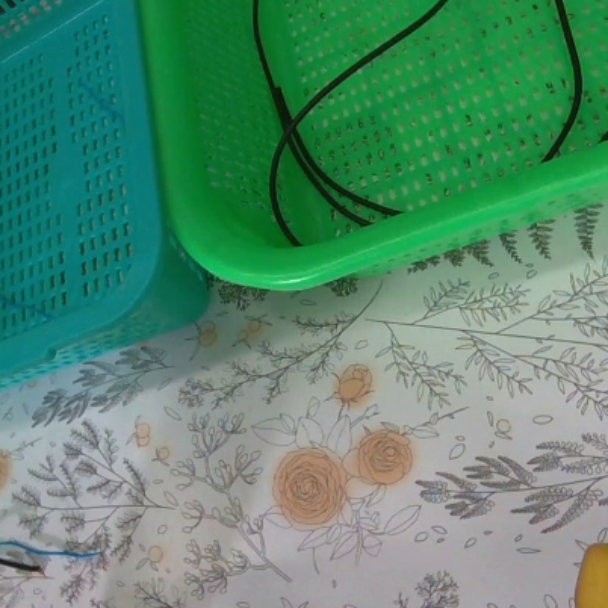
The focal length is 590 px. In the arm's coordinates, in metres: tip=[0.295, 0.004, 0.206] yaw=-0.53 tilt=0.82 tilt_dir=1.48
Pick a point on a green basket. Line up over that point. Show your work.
Green basket: at (442, 132)
Where the gripper would land: (459, 542)
Gap right in the image ≈ 0.013 m (measured in the arm's xy plane; from this camera angle, the point appears left of the landing spot)
Gap up in the image ≈ 0.205 m
Image right, in the arm's axes = (cos(yaw), sin(yaw)) = (cos(-0.53), sin(-0.53)) = (0.863, -0.506)
Image up, in the arm's axes = (-sin(yaw), cos(yaw)) = (0.506, 0.863)
Move = gap right × image right + gap up × image up = 0.013 × (0.863, -0.506) + 0.205 × (0.506, 0.863) = (0.115, 0.170) m
New position = tip + move = (0.295, 0.004) + (0.115, 0.170) = (0.410, 0.174) m
Distance to move = √(0.115² + 0.170²) = 0.205 m
Lined up before moving (within 0.02 m)? 0.205 ≥ 0.02, so no
